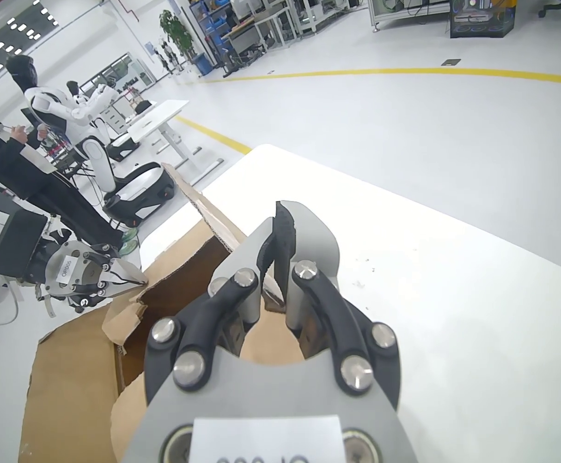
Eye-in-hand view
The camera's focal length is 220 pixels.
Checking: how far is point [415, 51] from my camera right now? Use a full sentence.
The camera sees point [415, 51] at a depth of 1995 millimetres.
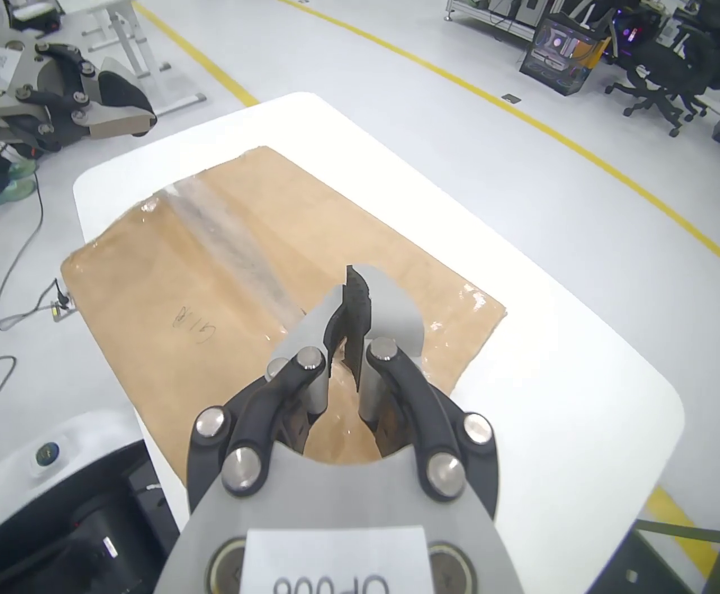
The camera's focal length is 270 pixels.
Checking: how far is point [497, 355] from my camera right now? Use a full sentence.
The camera sees point [497, 355] at a depth of 359 millimetres.
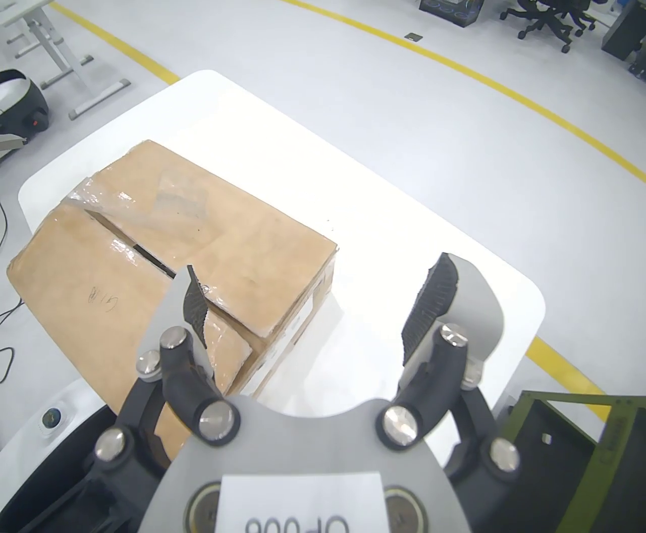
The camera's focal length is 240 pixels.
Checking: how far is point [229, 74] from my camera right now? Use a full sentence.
The camera sees point [229, 74] at a depth of 1632 millimetres.
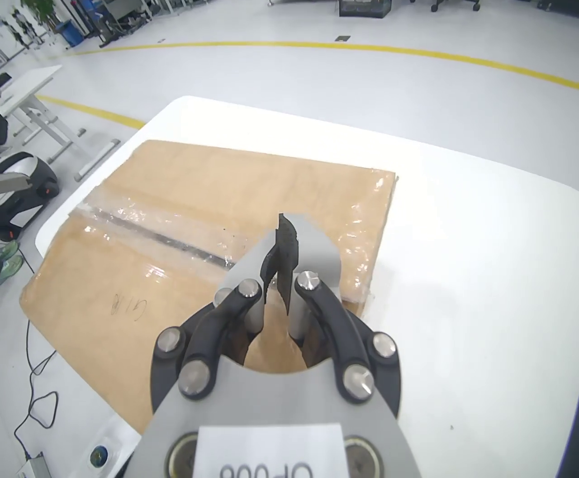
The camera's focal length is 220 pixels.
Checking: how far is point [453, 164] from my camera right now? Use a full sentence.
The camera sees point [453, 164] at a depth of 345 millimetres.
